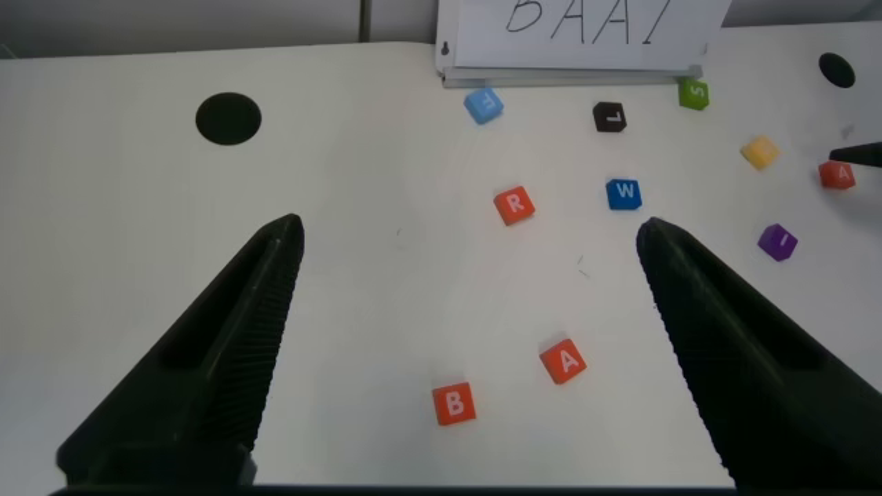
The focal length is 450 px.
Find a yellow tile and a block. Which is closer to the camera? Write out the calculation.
Yellow tile: at (761, 152), depth ≈ 52.3 cm
Block: at (455, 405), depth ≈ 36.5 cm
Compare the depths: 36.5 < 52.3
Answer: block
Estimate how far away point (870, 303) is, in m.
0.503
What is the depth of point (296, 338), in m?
0.371
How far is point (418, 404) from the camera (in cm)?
37.3
